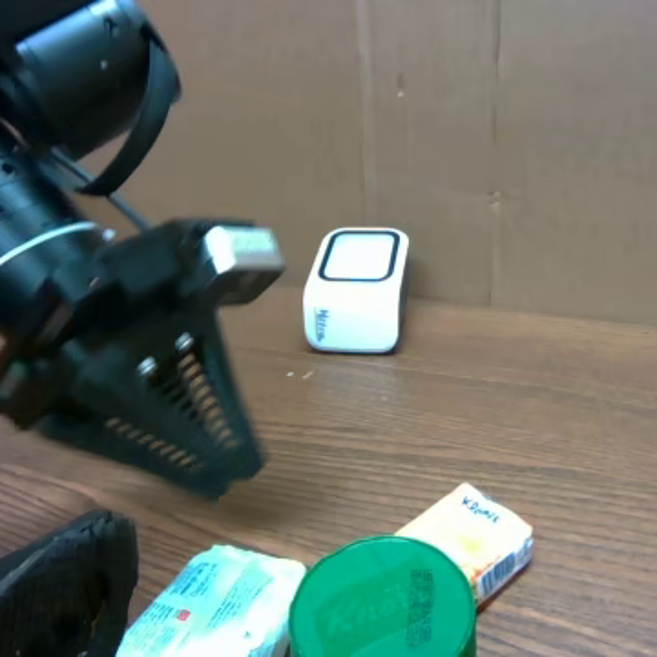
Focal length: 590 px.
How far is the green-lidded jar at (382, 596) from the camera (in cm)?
20.9
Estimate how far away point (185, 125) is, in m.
0.71
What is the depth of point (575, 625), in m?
0.29
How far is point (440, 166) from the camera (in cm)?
61.4
